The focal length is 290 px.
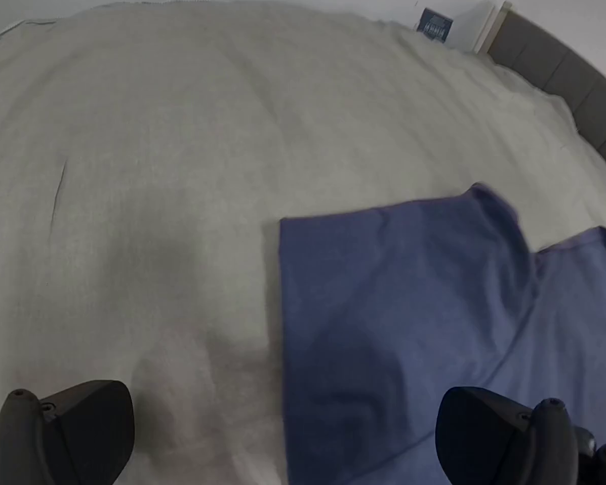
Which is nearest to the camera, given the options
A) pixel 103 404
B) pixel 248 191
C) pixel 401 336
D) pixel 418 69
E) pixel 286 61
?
pixel 103 404

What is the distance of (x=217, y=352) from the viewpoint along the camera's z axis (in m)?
0.106

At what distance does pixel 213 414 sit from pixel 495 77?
1068mm

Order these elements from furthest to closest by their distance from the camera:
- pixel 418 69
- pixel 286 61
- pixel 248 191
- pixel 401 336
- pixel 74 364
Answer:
pixel 418 69 → pixel 286 61 → pixel 248 191 → pixel 401 336 → pixel 74 364

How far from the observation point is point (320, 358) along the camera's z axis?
111 millimetres

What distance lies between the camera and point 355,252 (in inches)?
5.53

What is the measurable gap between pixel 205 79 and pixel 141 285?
0.666 feet

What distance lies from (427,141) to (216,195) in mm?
209

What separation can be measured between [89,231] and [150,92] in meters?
0.144

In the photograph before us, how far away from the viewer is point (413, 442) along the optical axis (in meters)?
0.098

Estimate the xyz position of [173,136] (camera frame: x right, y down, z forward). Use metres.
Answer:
(-0.084, -0.071, 0.170)

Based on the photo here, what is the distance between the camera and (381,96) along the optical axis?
288 millimetres

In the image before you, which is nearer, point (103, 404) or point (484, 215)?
point (103, 404)

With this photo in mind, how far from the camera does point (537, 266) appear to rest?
0.588 feet

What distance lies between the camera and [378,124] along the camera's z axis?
0.242 metres

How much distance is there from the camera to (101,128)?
160 millimetres

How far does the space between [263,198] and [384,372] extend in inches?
4.25

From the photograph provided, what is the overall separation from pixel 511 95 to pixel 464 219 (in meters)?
0.740

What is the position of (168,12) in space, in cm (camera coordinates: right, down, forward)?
(-23.6, -42.4, 37.4)

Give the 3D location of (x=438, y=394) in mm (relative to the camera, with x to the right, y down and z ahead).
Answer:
(64, 70, 113)

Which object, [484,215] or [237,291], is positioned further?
[484,215]

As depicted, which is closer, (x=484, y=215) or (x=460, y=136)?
(x=484, y=215)

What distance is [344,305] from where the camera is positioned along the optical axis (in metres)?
0.125
